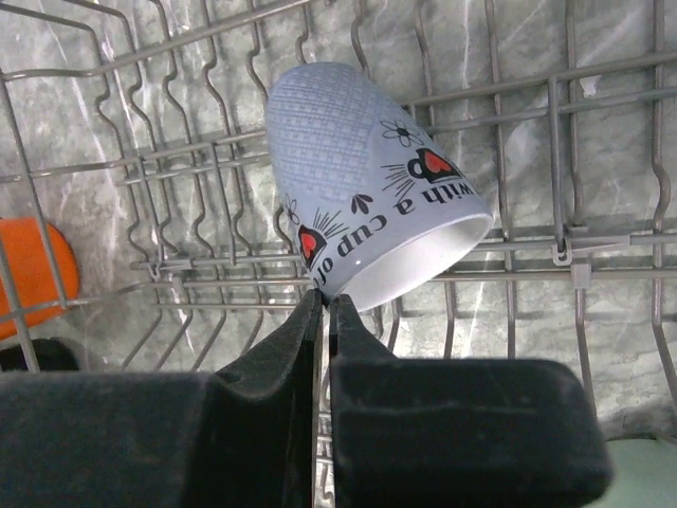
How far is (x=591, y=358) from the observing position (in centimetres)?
19.2

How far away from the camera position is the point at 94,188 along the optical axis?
298 mm

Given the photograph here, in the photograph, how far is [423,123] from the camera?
0.197 m

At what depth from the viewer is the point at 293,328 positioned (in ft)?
0.345

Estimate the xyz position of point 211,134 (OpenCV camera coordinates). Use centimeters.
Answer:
(-8.1, -6.9, 24.7)

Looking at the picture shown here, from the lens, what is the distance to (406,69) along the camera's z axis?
0.195 metres

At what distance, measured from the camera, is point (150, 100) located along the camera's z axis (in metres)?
0.258

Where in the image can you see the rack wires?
(508, 254)

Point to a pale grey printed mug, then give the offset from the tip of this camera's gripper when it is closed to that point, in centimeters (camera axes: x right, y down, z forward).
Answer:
(370, 180), offset (1.1, -4.0, -1.2)

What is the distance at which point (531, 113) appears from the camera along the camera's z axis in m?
0.179

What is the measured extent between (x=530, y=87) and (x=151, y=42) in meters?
0.215

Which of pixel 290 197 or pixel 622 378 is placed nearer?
pixel 290 197

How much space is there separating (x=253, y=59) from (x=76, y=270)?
0.225m

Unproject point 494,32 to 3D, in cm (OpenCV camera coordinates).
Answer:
(6.3, -9.4, 17.6)

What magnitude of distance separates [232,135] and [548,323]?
0.195 meters

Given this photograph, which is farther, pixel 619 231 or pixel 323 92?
pixel 619 231

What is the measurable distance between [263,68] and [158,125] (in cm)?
8.5

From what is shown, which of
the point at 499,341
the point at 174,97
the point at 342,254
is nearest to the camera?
the point at 342,254

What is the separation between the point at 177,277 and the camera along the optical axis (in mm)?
280
